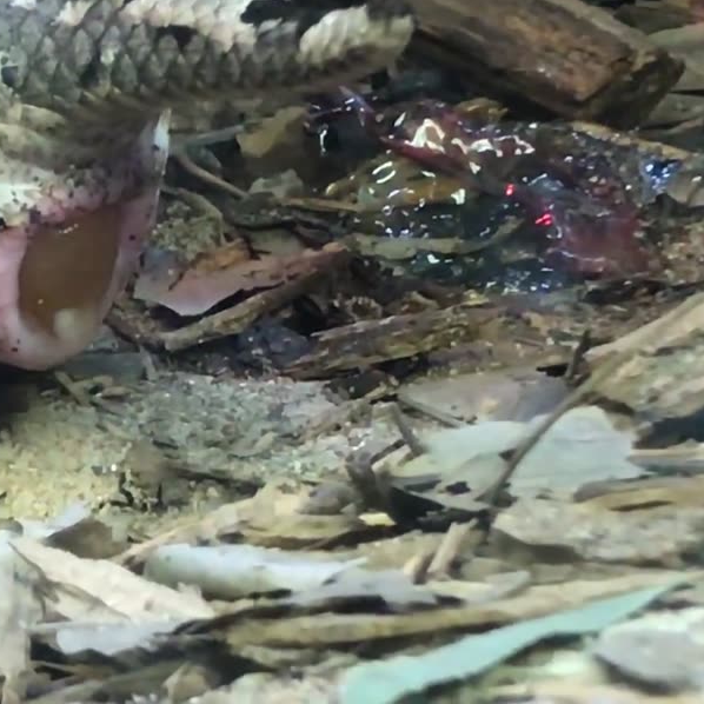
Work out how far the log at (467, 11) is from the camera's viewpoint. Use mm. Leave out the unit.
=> 770
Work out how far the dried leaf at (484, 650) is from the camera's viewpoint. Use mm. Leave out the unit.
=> 440
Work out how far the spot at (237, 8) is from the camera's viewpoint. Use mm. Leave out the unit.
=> 539
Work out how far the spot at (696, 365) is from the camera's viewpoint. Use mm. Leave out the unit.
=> 526
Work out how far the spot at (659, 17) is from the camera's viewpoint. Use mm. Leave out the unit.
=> 760
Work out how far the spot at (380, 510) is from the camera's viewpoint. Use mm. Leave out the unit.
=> 504
